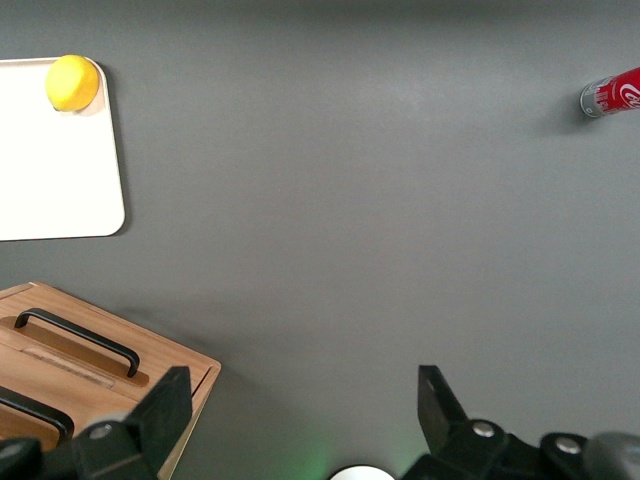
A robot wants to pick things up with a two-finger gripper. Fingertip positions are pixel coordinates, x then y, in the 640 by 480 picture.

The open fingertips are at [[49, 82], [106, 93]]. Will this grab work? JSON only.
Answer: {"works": true}

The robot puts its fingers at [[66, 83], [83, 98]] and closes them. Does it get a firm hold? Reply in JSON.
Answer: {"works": false, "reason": "too_narrow"}

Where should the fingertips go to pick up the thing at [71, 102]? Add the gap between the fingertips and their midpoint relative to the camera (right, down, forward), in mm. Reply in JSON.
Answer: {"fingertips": [[69, 116], [92, 58]], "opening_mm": 90, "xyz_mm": [-356, -223, 557]}

